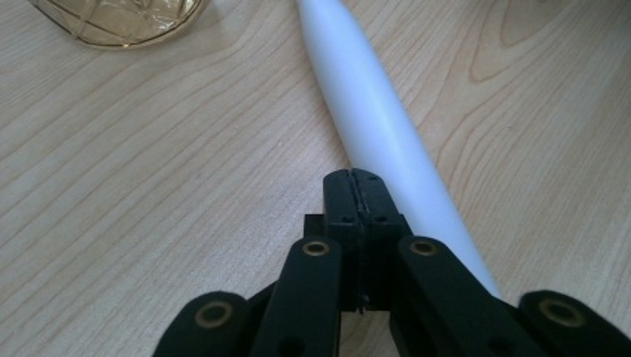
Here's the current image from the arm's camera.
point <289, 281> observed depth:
0.062 m.
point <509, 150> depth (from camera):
0.128 m.
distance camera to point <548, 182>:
0.124 m.
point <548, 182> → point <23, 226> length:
0.191 m.
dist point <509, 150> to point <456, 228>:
0.064 m.
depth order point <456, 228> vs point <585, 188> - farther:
Point <585, 188>.
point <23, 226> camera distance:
0.109 m.
